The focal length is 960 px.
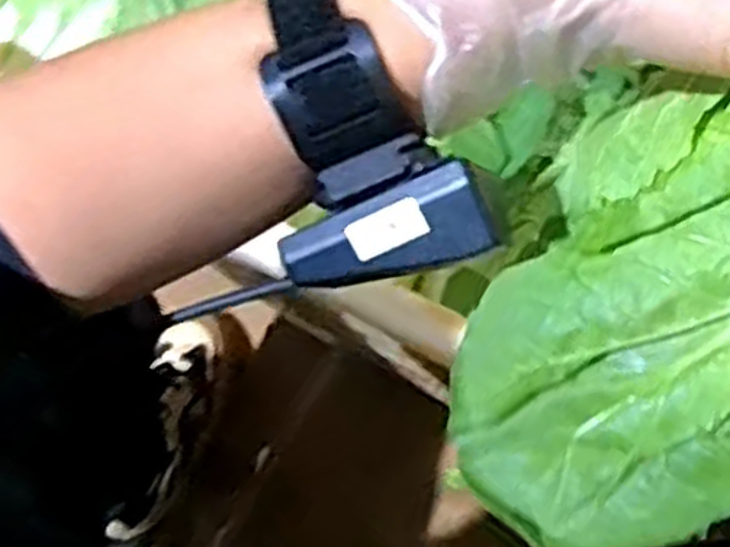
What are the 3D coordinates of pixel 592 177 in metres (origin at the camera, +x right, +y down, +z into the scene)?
(0.083, -0.035, 0.339)

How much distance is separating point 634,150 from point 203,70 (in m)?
0.150

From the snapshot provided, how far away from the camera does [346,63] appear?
28.4 cm

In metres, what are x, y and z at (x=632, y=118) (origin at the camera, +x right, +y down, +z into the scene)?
(0.097, -0.056, 0.334)

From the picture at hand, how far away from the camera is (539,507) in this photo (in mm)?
337

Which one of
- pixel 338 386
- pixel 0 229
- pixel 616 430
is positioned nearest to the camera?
pixel 0 229

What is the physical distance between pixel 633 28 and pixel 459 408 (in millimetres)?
149

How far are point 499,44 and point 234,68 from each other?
7.8 centimetres

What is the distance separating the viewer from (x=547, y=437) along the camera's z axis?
1.123ft

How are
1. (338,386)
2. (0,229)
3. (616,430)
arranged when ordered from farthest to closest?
(338,386) → (616,430) → (0,229)

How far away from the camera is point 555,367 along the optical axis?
0.322m

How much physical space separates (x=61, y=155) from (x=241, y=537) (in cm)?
62.5

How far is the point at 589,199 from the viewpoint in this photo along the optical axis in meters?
0.339

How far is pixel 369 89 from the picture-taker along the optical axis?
0.951 ft

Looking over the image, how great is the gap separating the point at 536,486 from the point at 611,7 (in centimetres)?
17.0

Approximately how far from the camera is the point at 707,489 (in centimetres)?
31.3

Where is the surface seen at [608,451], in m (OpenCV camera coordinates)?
(0.084, 0.061, 0.323)

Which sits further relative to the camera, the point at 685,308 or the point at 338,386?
the point at 338,386

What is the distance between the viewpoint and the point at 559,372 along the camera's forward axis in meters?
0.323

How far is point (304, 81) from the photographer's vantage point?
28.5cm

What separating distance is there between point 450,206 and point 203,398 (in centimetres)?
57.6
